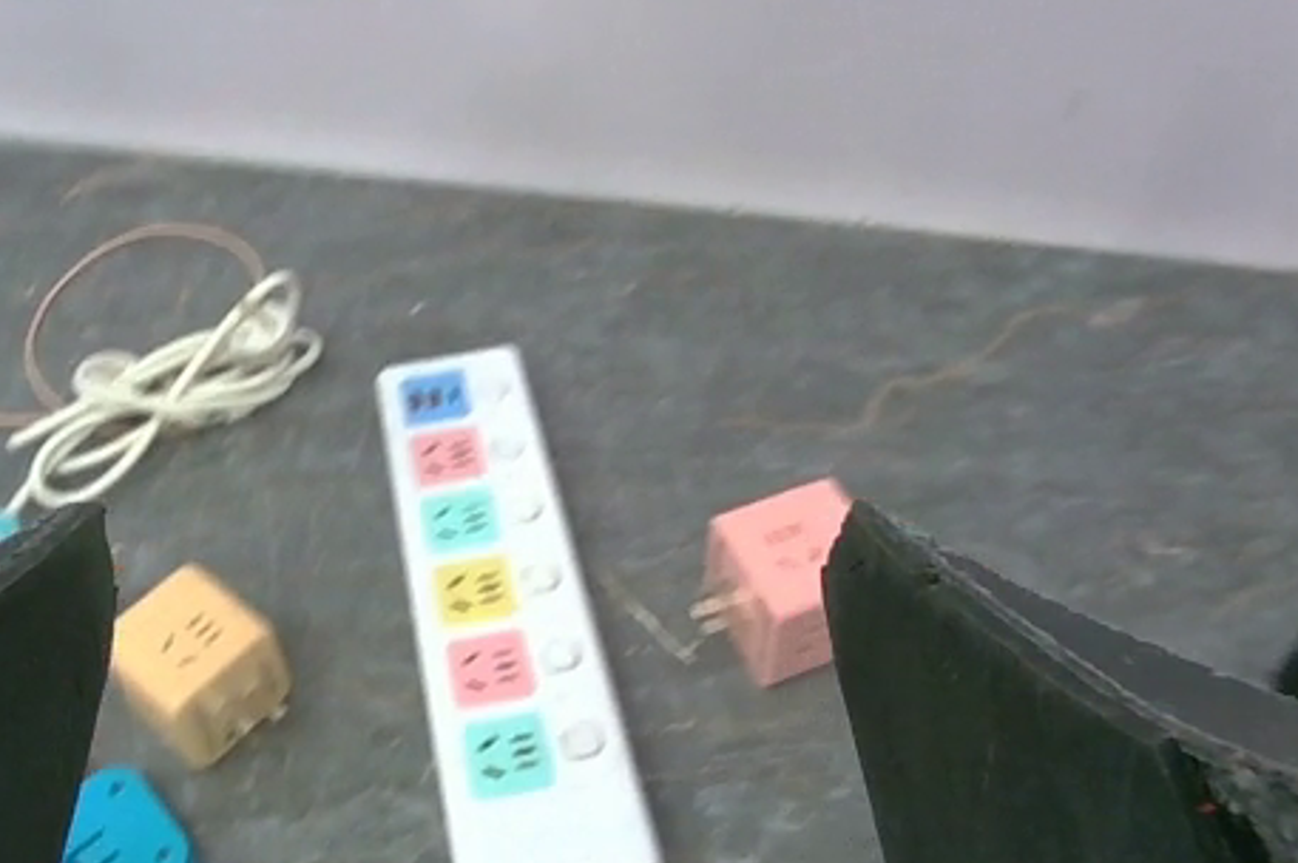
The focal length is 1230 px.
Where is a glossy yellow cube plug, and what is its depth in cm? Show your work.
Location: (200, 665)
Edges: (146, 594), (248, 730)
Apparent size = √((248 − 146)² + (730 − 594)²) = 170 px
Actual size ≈ 7.5 cm
Depth = focal length × actual size / apparent size = 1230 × 7.5 / 170 = 54.3 cm
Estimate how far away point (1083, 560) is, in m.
0.58
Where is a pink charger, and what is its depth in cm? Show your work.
Location: (768, 537)
Edges: (758, 685), (783, 491)
Apparent size = √((783 − 758)² + (685 − 491)²) = 196 px
Actual size ≈ 8.7 cm
Depth = focal length × actual size / apparent size = 1230 × 8.7 / 196 = 54.6 cm
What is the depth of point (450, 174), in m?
0.84
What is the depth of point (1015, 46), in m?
0.69
